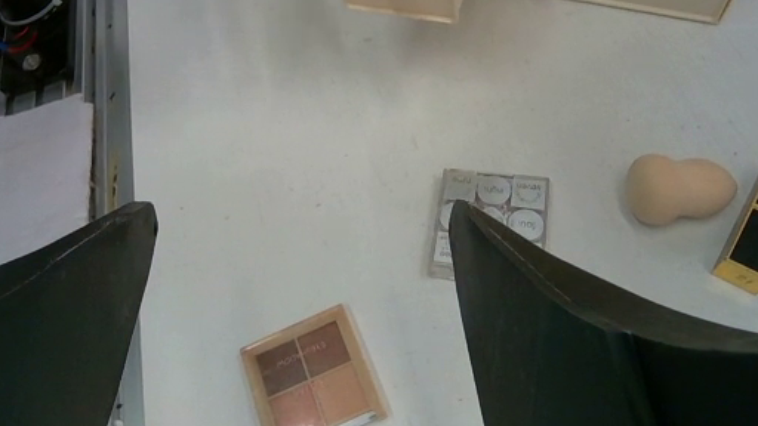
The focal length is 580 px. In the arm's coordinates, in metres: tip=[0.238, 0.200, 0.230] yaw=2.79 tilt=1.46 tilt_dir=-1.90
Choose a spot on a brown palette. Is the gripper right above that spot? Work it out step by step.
Brown palette: pixel (313, 380)
Spot straight below the gripper: (392, 385)
Error right in the picture ≈ -0.045 m
Error up in the picture ≈ 0.004 m
Picture right, in the arm's axes = (cos(yaw), sin(yaw)) = (cos(2.79), sin(2.79)) = (-0.939, 0.344)
Picture up, in the arm's axes = (-sin(yaw), cos(yaw)) = (-0.344, -0.939)
Move = error right · picture right + error up · picture up = -0.045 · (-0.939, 0.344) + 0.004 · (-0.344, -0.939) = (0.041, -0.019) m
Goal = tip + move = (0.238, 0.200) + (0.041, -0.019) = (0.279, 0.181) m
Distance to move = √(0.041² + (-0.019)²) = 0.045 m
Lined up (within 0.02 m)? 0.045 ≥ 0.02, so no
